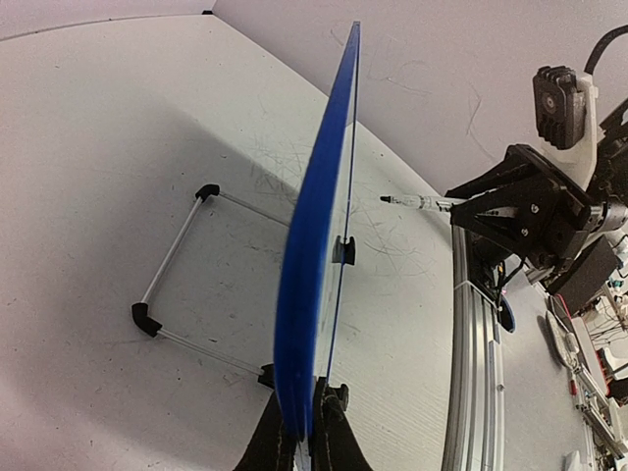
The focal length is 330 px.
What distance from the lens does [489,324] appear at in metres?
0.45

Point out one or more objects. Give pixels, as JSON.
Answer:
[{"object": "wire stand", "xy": [169, 258]}]

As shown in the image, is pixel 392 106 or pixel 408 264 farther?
pixel 392 106

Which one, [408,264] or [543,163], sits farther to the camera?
[408,264]

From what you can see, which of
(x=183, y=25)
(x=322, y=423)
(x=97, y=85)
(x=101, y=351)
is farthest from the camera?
(x=183, y=25)

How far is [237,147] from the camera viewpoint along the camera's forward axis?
385mm

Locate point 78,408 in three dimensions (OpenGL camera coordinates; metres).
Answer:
(-0.133, -0.105, -0.145)

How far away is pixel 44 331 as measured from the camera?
6.25 inches

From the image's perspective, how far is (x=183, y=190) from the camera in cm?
29.7

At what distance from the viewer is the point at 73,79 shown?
0.29m

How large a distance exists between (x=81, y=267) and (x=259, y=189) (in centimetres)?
20.7

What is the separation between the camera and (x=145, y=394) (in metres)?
0.18

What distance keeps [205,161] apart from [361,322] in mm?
232

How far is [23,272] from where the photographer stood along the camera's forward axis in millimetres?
168

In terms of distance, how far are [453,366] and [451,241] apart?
27.3 cm

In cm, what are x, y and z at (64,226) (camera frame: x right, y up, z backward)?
(-18.1, 0.2, -20.6)

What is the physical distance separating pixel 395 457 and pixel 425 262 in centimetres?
29.5

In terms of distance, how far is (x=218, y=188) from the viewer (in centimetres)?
32.0
